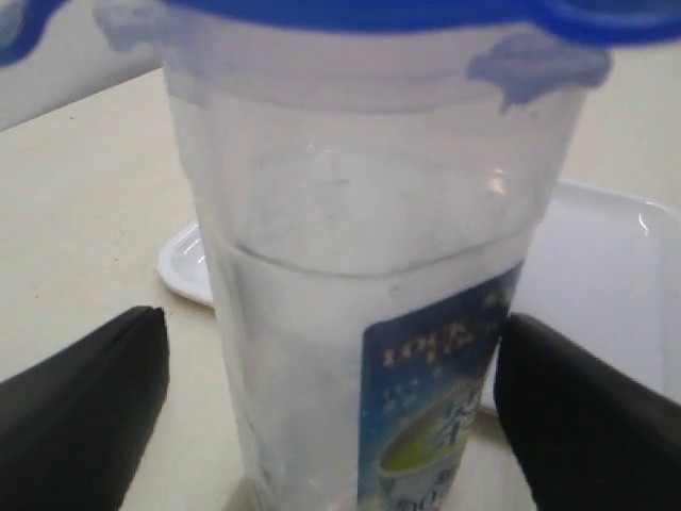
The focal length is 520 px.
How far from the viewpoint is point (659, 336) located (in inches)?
9.60

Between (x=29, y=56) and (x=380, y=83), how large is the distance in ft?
1.024

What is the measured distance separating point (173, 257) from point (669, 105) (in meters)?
0.451

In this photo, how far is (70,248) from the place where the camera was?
29.8 cm

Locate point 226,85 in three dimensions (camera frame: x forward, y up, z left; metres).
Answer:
(0.302, 0.084, 0.065)

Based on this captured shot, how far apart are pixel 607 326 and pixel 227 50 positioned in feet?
0.818

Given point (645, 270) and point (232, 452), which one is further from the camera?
point (645, 270)

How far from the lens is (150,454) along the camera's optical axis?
0.646ft

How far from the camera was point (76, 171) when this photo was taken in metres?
0.368

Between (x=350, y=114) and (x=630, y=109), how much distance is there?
0.308 m

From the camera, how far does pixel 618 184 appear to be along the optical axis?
361mm

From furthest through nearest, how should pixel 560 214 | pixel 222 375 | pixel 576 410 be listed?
pixel 560 214 → pixel 222 375 → pixel 576 410

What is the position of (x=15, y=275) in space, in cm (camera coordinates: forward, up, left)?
(27.9, -2.3, 17.0)

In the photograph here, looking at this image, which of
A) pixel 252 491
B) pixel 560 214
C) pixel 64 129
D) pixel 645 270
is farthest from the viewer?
pixel 64 129

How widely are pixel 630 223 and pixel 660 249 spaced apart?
0.027 meters

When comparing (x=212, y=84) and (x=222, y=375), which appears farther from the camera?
(x=212, y=84)

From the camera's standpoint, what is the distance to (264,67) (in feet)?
0.987

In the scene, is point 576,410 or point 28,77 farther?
point 28,77

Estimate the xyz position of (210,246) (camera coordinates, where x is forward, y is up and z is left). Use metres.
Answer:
(0.282, -0.008, 0.069)

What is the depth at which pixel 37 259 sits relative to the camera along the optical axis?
290 millimetres

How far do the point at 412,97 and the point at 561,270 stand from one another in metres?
0.128

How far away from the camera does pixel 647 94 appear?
1.638ft

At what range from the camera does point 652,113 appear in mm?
462
